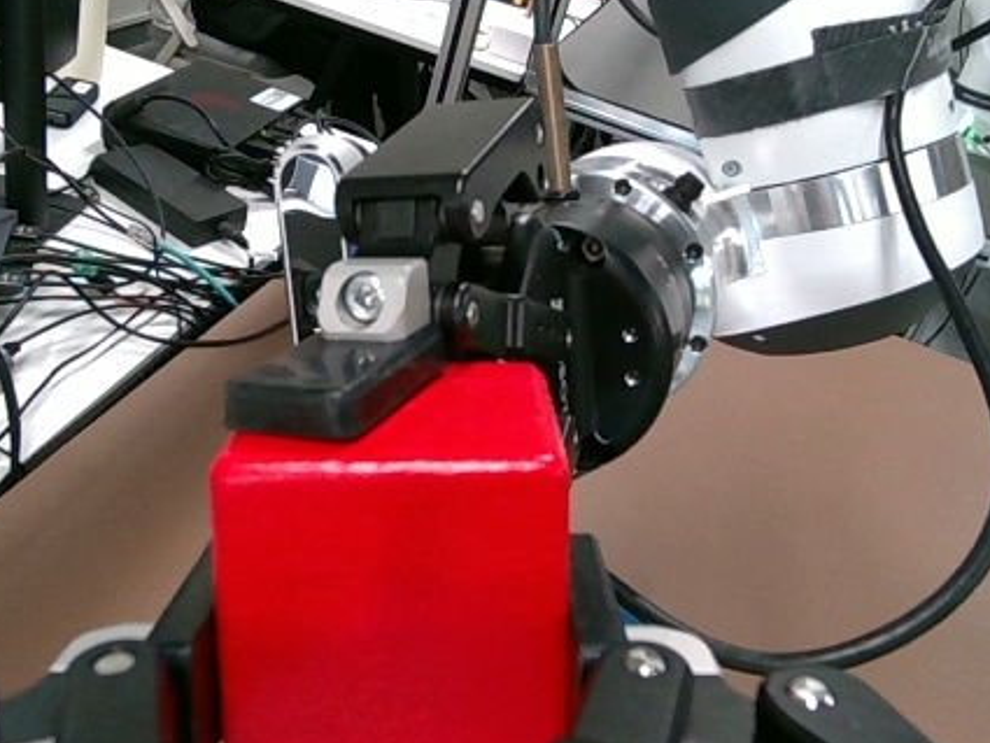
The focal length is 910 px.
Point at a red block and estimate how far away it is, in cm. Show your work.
Pixel: (392, 567)
Opposite edges: (217, 579), (566, 569)
Size in the image = √((566 − 217)² + (579 − 569)²) = 349 px
Real size ≈ 4.8 cm
Depth = focal length × real size ÷ size in the image = 910 × 4.8 ÷ 349 = 12.5 cm
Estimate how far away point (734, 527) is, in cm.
84.3
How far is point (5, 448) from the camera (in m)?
0.704
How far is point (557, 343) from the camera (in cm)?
22.9
